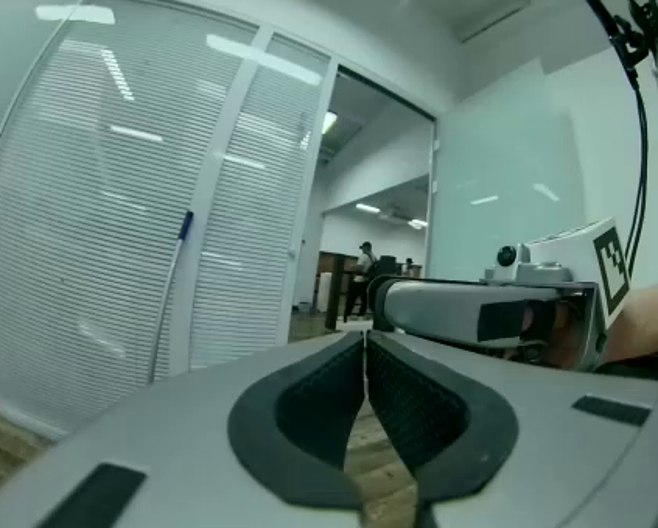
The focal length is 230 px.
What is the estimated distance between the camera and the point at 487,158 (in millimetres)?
1139

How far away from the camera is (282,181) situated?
116.3cm

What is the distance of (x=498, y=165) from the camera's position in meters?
1.07

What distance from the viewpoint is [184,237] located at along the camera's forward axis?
96.1 cm

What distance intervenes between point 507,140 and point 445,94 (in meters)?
0.98

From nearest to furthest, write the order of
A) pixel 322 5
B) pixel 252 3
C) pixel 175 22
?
pixel 175 22 → pixel 252 3 → pixel 322 5

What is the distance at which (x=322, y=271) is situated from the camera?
547.8cm

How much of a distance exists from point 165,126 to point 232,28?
0.75m

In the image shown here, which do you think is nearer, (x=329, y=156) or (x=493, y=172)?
(x=493, y=172)

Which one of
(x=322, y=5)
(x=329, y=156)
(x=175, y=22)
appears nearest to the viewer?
(x=175, y=22)

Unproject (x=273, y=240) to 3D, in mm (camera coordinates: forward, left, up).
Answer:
(1177, 283, 112)

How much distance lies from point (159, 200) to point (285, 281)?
2.351 feet

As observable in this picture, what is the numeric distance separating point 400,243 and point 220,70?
5545 mm

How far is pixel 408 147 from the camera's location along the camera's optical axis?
101.63 inches

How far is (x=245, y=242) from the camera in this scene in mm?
1123

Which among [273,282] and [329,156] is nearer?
[273,282]

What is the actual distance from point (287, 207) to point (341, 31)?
1.37 m

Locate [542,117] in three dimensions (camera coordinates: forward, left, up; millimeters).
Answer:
(777, -1119, 717)

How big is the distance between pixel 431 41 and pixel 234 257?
2561mm

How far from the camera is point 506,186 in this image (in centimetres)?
104.2

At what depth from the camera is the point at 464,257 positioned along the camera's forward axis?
1.34 meters

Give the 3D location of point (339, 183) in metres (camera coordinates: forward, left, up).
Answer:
(4.376, -0.198, 1.570)

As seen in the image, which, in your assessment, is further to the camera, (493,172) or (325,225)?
(325,225)
